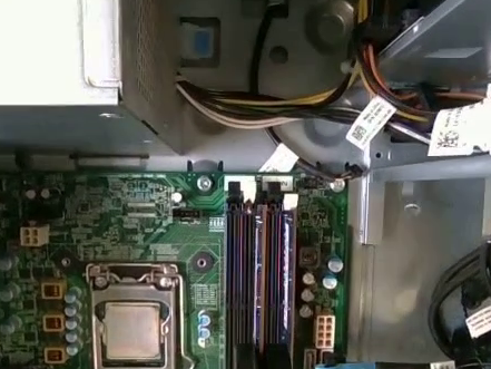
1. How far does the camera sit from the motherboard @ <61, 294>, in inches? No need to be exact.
9 in.
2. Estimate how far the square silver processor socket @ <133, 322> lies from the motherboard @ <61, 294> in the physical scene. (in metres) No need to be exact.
0.04 m.
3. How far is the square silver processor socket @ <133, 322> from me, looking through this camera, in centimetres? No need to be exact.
24 cm.
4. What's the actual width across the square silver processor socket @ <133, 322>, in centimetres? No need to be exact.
3 cm.
